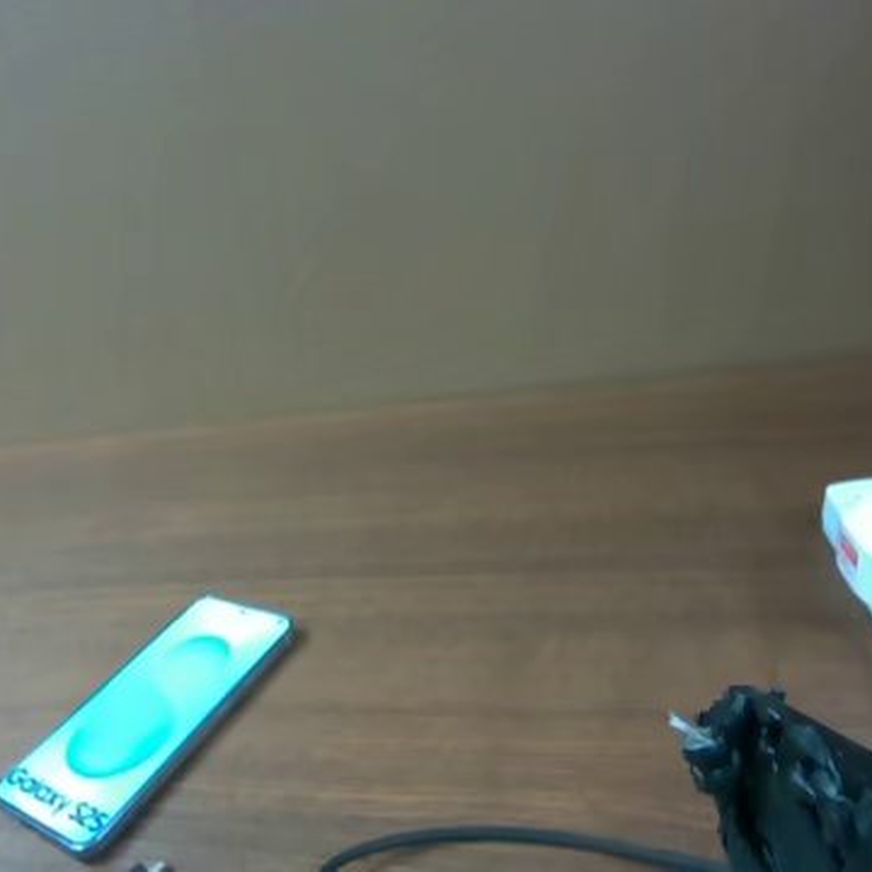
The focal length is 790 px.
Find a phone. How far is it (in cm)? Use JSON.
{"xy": [90, 773], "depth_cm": 33.4}
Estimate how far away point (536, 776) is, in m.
0.297
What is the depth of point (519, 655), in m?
0.355
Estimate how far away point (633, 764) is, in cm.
29.3
